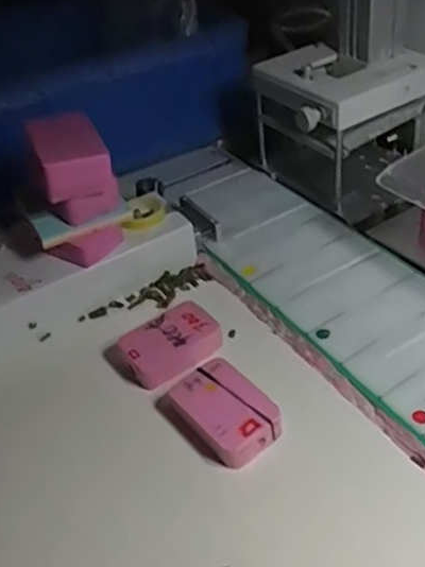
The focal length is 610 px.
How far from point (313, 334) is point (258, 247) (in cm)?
12.0

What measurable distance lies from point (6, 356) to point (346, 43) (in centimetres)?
41.2

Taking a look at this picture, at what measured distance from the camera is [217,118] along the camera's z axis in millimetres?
715

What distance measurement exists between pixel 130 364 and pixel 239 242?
16.5cm

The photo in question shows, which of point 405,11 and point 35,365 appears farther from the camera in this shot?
point 405,11

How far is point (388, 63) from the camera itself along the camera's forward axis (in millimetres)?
563

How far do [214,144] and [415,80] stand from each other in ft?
0.871

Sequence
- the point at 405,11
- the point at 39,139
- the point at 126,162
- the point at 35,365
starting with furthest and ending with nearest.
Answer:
the point at 126,162, the point at 405,11, the point at 35,365, the point at 39,139

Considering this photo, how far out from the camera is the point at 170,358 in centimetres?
44.1

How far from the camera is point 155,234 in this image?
1.690 ft

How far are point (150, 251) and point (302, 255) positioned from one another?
0.131 m

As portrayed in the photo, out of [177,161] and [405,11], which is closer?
[405,11]

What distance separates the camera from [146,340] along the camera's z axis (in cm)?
45.0

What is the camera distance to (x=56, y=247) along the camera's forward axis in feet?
1.554

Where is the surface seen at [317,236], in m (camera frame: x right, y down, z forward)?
(0.094, -0.042, 0.542)

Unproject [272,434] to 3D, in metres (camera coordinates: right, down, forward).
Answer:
(0.038, 0.096, 0.384)

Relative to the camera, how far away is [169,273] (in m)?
0.528

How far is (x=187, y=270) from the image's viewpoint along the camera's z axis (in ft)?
1.743

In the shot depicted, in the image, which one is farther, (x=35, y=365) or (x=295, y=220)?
(x=295, y=220)

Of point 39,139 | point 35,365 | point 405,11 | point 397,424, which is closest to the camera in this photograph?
point 397,424

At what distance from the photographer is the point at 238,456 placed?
1.220 ft

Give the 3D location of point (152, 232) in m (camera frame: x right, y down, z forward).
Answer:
(-0.050, -0.043, 0.514)

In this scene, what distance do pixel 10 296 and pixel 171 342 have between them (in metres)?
0.134
